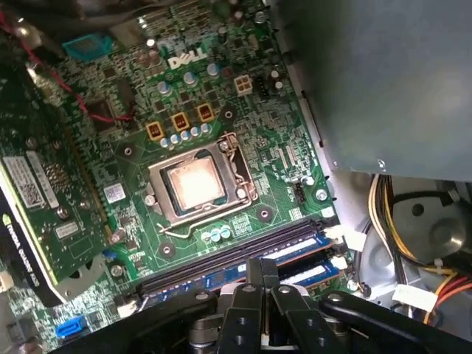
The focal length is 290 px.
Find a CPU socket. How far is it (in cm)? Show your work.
Location: (202, 184)
Edge pixels: (156, 201), (246, 166)
Size in pixels = √((246 - 156)² + (201 - 166)²) = 97 px
Real size ≈ 6.8 cm
Distance = focal length × real size / size in pixels = 290 × 6.8 / 97 = 20.3 cm
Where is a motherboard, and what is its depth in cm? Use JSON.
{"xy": [159, 158], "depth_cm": 20.4}
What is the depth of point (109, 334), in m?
0.082
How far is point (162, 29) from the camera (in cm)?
20.0
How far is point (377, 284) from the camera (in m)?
0.229
